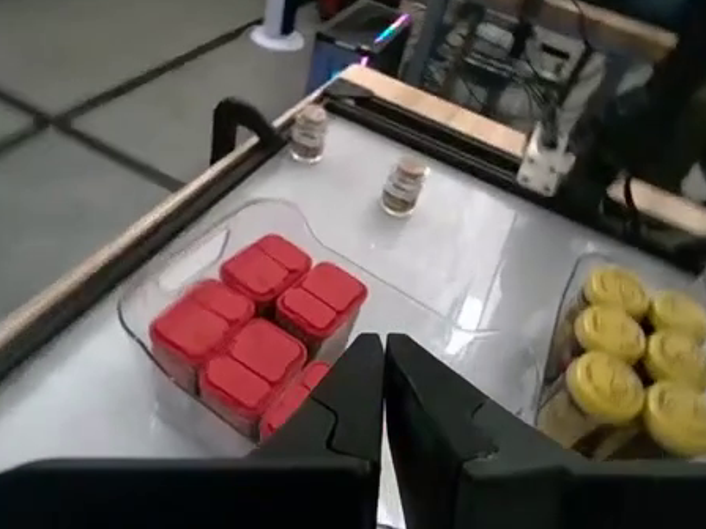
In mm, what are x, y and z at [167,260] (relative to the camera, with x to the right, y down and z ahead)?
(-175, -4, 478)

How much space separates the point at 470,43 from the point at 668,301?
254.9cm

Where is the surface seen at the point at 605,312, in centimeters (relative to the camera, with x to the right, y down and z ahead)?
(19.2, 3.7, 39.1)

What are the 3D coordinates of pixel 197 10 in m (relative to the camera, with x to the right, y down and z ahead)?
(-0.946, -1.552, 3.084)

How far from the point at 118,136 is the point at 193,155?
309 mm

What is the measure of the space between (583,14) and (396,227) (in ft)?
4.22

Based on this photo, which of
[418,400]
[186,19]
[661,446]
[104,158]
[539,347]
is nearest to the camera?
[418,400]

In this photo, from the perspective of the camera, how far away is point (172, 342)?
1.086ft

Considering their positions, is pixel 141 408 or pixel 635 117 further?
pixel 635 117

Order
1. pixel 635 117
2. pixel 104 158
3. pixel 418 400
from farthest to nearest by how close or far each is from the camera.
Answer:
pixel 104 158, pixel 635 117, pixel 418 400

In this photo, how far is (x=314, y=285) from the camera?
382 mm

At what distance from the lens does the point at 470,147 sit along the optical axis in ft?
2.44

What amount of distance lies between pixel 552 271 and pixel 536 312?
77 millimetres

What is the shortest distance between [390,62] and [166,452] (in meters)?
1.82

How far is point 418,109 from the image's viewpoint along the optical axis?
0.81 meters

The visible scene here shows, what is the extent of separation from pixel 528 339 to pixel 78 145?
6.447ft

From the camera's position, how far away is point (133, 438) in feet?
1.18

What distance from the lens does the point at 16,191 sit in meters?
1.70

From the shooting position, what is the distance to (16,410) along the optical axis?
0.35 meters

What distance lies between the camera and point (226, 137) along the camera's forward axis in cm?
66.2

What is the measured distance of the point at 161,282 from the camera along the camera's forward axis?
46.0 centimetres

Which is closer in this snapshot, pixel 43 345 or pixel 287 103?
pixel 43 345

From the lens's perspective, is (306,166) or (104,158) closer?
(306,166)
